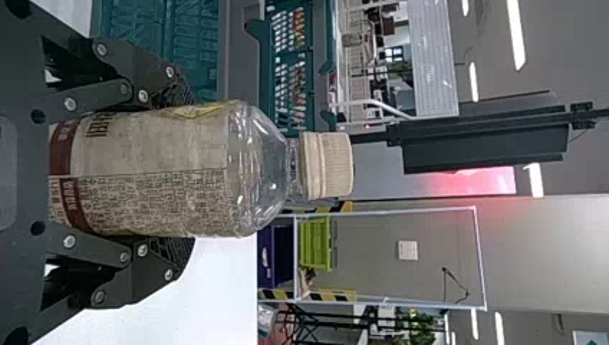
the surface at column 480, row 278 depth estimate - 6.2ft
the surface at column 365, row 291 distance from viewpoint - 7.2ft
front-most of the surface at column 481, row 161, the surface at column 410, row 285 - the surface at column 481, row 161
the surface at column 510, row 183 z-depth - 6.8ft
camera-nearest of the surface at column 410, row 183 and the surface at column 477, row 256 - the surface at column 477, row 256
